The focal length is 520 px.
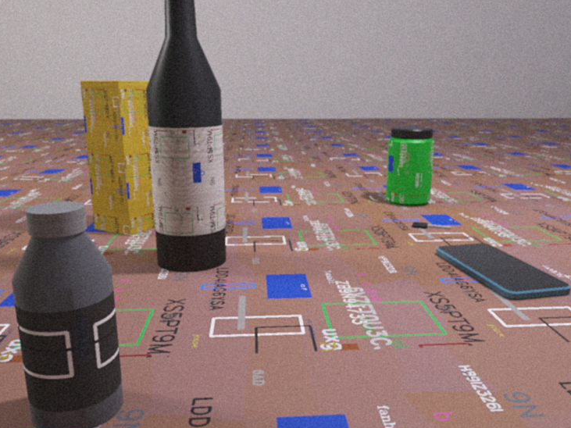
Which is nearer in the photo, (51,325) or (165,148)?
(51,325)

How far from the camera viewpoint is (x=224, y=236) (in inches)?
22.64

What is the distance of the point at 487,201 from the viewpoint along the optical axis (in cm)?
87.7

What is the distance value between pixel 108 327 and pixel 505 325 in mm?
312

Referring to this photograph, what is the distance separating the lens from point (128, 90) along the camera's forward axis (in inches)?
25.61

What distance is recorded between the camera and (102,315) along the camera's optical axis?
295mm

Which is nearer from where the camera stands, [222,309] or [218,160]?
[222,309]

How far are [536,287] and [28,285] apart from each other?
0.427 metres

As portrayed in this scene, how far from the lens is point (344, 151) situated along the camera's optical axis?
5.048ft

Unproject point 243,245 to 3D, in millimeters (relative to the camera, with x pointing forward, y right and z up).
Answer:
(641, -52, -39)

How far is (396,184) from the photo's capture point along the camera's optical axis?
2.753ft

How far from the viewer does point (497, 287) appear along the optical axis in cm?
49.0

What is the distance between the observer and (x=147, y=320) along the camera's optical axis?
0.438 metres

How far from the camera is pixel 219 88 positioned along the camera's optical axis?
536mm

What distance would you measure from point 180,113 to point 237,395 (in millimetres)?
287

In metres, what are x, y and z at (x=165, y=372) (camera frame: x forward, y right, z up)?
(0.360, -0.083, -0.109)

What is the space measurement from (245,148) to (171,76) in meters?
1.105

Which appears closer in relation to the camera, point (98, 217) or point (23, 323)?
point (23, 323)

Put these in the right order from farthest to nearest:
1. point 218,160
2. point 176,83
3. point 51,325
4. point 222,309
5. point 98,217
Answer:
point 98,217 > point 218,160 > point 176,83 > point 222,309 > point 51,325

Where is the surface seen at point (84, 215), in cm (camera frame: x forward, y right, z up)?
(29.3, -11.2, -0.1)

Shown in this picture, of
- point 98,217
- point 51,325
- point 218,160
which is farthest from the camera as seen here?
point 98,217

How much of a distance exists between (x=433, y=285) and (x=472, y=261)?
0.242 ft

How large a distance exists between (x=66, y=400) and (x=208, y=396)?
0.085m
